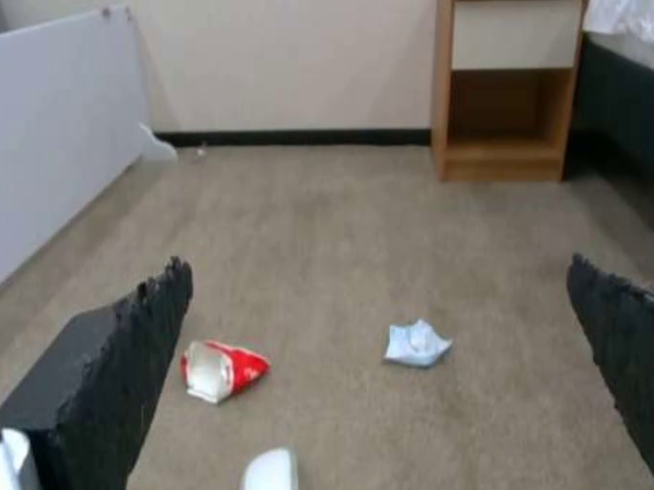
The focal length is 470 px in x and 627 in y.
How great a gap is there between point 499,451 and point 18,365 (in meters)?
0.914

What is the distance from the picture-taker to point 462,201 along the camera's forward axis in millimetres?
1414

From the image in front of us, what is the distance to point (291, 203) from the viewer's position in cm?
145.3

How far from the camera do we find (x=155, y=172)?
1700 millimetres

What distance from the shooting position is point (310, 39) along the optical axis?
5.684ft

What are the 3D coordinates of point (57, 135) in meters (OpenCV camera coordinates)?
(-0.758, -0.231, 1.339)

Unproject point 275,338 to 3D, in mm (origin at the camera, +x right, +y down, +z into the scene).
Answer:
(-107, 146, 959)

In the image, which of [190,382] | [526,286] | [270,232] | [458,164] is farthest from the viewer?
[458,164]

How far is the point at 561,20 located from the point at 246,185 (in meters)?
1.042

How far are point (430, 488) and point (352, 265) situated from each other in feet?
1.817

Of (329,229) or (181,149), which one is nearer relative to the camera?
(329,229)

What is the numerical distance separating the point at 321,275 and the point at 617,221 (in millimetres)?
849

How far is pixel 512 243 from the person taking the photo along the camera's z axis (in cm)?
121.2

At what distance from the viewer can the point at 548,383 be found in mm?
823

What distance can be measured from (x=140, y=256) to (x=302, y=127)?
0.808m

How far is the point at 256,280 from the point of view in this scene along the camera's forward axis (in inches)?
44.57

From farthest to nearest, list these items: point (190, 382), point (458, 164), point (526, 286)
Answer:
1. point (458, 164)
2. point (526, 286)
3. point (190, 382)

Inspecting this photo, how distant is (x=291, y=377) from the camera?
86.8 cm

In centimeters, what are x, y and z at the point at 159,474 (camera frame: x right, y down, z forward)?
(-26.2, 27.0, 71.7)

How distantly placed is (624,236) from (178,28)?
157.0 cm

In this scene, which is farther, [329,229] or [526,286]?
[329,229]

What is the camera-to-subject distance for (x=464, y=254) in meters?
1.184

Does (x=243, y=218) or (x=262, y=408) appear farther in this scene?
(x=243, y=218)
